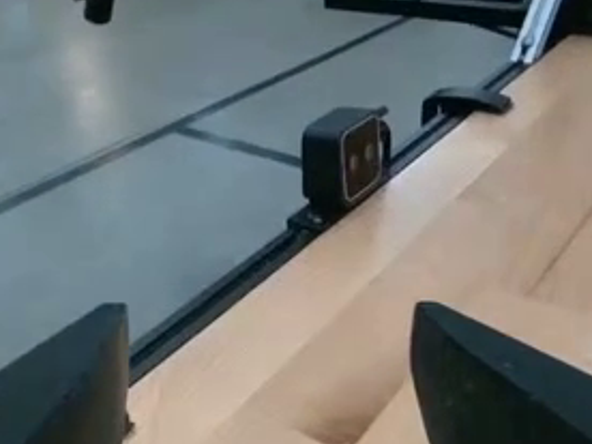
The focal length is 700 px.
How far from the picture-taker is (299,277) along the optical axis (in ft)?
1.179

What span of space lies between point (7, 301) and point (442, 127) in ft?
4.817

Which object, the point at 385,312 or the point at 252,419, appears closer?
the point at 252,419

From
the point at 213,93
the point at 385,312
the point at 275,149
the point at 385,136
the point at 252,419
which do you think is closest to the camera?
the point at 252,419

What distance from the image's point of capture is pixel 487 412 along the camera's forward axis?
0.283 ft

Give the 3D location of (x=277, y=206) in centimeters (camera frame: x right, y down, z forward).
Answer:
(-6.4, -4.5, 209.6)

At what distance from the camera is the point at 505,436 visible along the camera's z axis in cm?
8.3

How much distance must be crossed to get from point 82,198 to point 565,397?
220.0cm

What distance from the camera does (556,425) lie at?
73 millimetres

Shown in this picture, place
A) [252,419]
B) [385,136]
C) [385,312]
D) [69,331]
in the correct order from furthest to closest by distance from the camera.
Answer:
[385,136] → [385,312] → [252,419] → [69,331]

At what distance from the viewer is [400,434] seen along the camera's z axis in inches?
10.60

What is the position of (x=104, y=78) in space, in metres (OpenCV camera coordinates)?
(-0.910, -0.677, 3.170)

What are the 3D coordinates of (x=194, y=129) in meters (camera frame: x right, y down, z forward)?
(-0.397, -0.353, 2.625)

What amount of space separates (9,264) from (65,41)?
7.344ft

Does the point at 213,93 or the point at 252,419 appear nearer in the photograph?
the point at 252,419

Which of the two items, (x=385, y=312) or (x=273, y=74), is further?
(x=273, y=74)

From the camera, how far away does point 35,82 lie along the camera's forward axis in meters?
3.158

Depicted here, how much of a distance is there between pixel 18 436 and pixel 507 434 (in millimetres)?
53

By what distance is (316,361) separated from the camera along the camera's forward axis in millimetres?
304

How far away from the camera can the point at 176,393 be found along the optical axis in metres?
0.285

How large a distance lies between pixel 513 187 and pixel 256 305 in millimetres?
195

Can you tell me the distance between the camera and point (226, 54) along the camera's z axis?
346.2cm

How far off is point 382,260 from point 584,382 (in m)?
0.293
